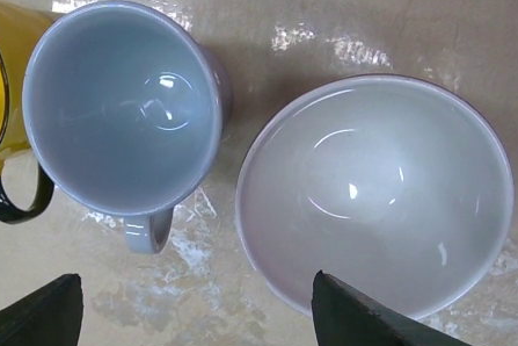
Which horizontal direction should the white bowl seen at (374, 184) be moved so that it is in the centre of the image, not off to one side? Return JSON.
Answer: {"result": "left"}
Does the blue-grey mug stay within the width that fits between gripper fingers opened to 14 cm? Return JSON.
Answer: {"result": true}
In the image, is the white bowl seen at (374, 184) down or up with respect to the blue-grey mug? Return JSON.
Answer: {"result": "down"}
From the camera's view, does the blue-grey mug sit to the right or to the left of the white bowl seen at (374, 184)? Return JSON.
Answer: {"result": "left"}
